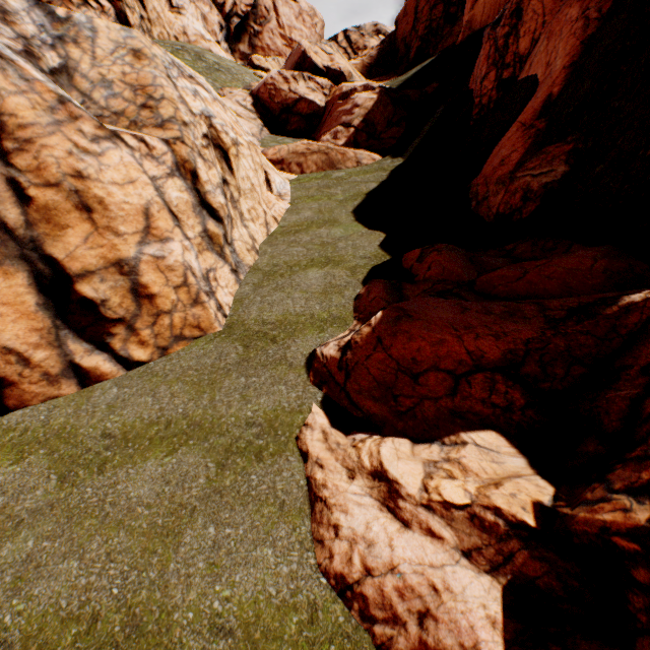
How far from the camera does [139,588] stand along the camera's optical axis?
4664 mm

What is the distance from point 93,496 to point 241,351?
3901 millimetres

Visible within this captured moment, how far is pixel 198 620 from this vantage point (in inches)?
171

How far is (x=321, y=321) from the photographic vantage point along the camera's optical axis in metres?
8.71

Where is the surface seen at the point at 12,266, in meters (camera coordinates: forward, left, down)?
(6.85, 6.58, -1.23)

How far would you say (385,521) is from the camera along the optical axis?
4.82 metres

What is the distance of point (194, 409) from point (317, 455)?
295 cm

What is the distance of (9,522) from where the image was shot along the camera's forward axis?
5.54m

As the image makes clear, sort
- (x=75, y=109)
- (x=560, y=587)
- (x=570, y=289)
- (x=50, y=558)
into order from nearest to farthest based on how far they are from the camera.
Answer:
1. (x=560, y=587)
2. (x=50, y=558)
3. (x=570, y=289)
4. (x=75, y=109)

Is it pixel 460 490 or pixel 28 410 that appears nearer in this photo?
pixel 460 490

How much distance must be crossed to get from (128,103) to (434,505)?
471 inches

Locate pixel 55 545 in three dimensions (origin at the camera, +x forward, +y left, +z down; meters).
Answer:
(5.21, 4.32, 3.54)

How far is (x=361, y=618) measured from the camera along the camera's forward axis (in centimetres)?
429

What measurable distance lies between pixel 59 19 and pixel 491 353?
44.4 feet

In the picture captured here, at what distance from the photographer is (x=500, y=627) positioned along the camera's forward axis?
151 inches

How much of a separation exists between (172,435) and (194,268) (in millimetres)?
4367

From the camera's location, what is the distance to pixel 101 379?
25.4ft

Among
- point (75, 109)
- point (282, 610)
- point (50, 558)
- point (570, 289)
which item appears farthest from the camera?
point (75, 109)

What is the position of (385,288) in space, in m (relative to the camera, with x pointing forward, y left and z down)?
(9.20, -1.71, -1.02)

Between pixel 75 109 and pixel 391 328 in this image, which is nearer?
pixel 391 328

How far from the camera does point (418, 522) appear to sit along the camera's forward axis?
4.66 meters

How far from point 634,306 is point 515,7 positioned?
44.6 ft

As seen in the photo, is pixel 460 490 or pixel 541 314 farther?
pixel 541 314
